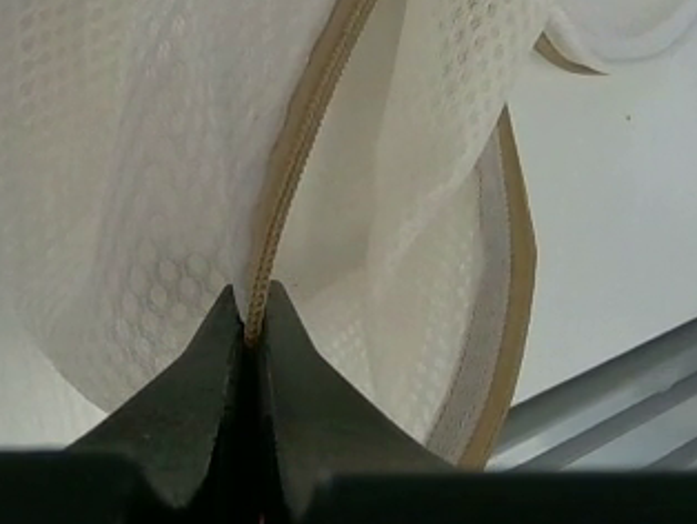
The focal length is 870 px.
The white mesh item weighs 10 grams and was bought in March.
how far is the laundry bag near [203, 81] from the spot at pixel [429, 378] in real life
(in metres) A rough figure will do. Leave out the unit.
0.08
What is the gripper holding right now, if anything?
The tan edge of the white mesh fabric
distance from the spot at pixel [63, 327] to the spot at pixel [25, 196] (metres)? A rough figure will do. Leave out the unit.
0.03
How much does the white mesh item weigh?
10 grams
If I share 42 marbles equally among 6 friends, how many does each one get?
7 marbles
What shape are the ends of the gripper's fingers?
They taper to narrow points.
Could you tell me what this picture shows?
A dark two-fingered gripper is pinching the tan edging of a white mesh fabric item above a white surface, with some grey bars off to one side.
